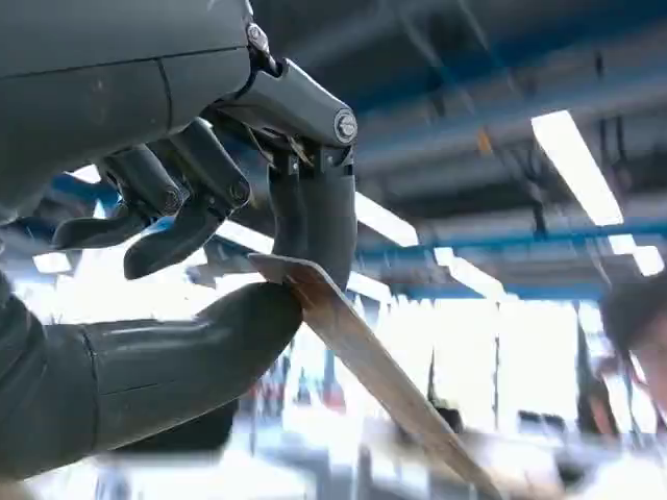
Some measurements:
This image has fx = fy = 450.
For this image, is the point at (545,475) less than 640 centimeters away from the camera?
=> Yes.
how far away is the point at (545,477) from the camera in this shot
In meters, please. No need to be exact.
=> Estimated at 2.59 meters.
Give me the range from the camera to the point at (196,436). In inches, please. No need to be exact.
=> I'd estimate 25 inches.
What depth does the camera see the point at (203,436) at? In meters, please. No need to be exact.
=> Estimated at 0.64 meters.
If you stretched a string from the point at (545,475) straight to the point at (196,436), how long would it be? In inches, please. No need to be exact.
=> Close to 103 inches.
